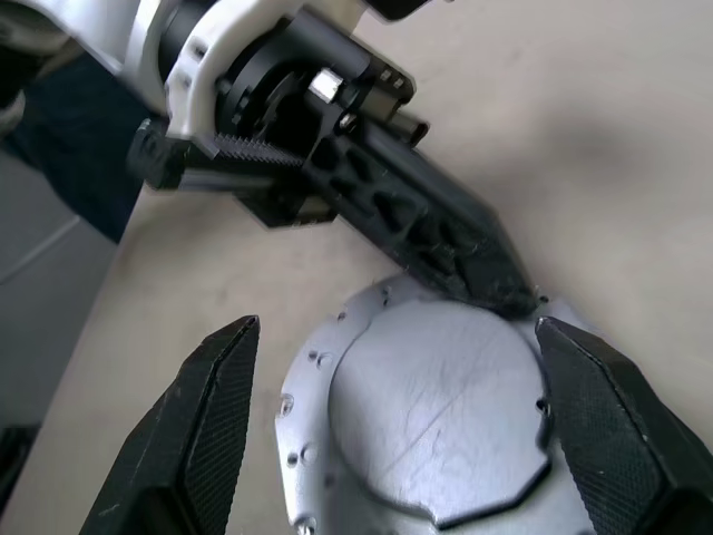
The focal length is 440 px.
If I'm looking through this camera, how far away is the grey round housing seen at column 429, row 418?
around 10.2 cm
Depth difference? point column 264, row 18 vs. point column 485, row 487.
around 2.8 cm
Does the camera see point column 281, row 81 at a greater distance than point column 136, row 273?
no
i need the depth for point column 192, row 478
around 6.3 cm
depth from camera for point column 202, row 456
around 6.7 cm
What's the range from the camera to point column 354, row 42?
around 10.7 cm
